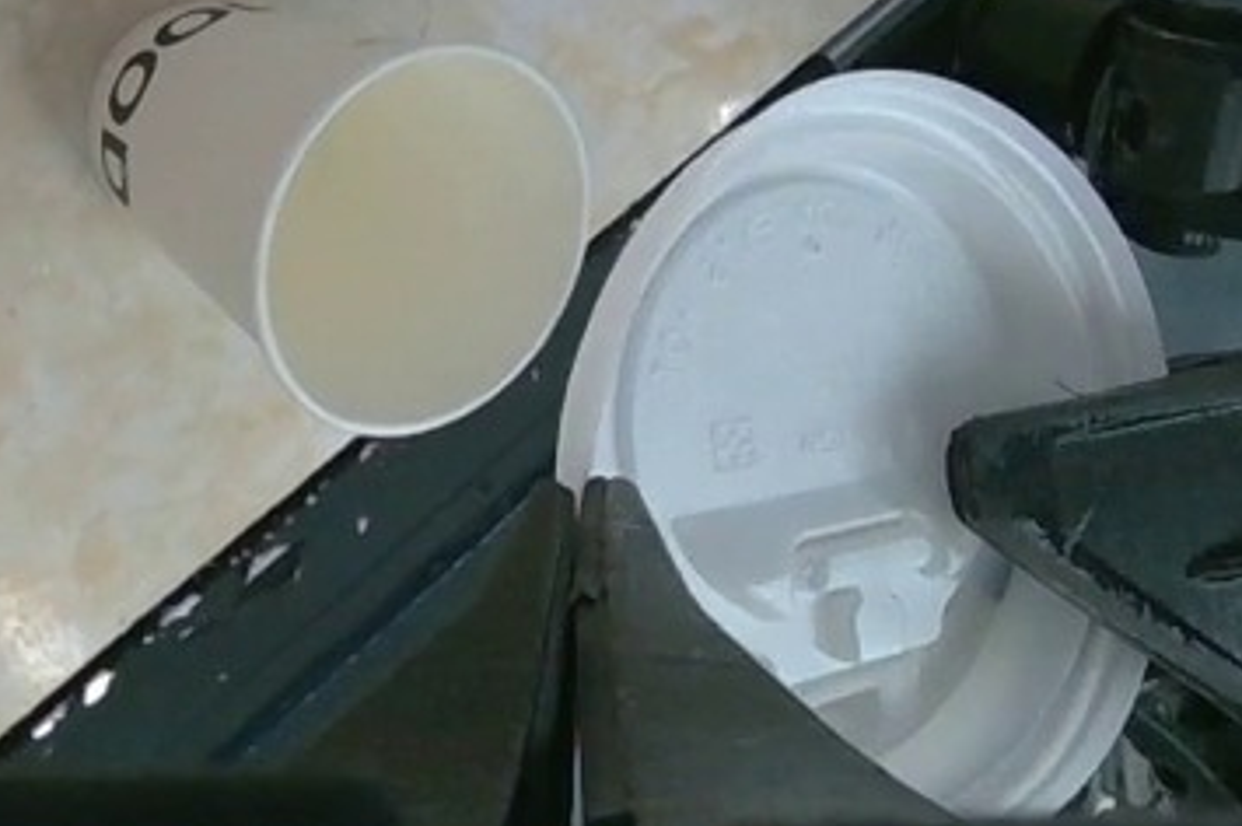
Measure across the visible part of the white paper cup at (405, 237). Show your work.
Real size ≈ 11.4 cm
Edges: (106, 186), (576, 266)
Size in the image = √((576 − 106)² + (266 − 186)²) = 477 px
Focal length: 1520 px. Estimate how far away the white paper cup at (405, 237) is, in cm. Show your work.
Distance = focal length × real size / size in the image = 1520 × 11.4 / 477 = 36.3 cm
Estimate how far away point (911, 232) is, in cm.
17.9
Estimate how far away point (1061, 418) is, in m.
0.182
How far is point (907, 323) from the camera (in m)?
0.182
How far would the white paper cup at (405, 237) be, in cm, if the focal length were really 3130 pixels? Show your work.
Distance = focal length × real size / size in the image = 3130 × 11.4 / 477 = 74.8 cm
